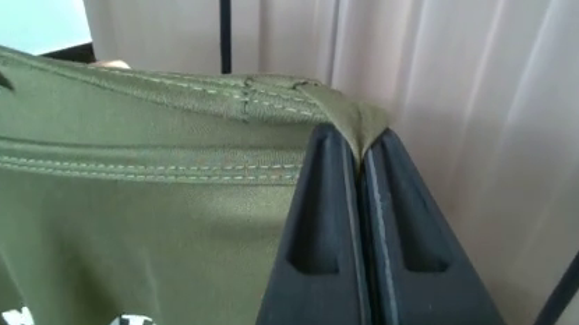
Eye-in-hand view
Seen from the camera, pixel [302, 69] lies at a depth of 110 cm.
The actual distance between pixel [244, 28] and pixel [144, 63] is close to 74 cm.
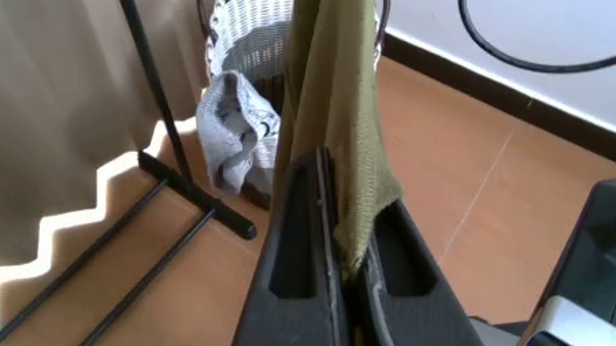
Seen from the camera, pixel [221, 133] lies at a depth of 68 cm.
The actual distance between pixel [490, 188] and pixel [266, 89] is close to 65 cm.
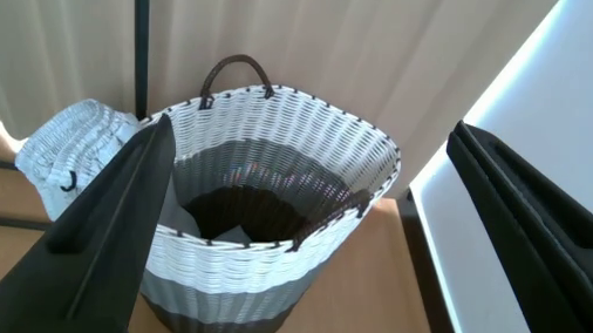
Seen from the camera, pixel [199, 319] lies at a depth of 69 cm.
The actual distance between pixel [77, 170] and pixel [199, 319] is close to 36 cm.
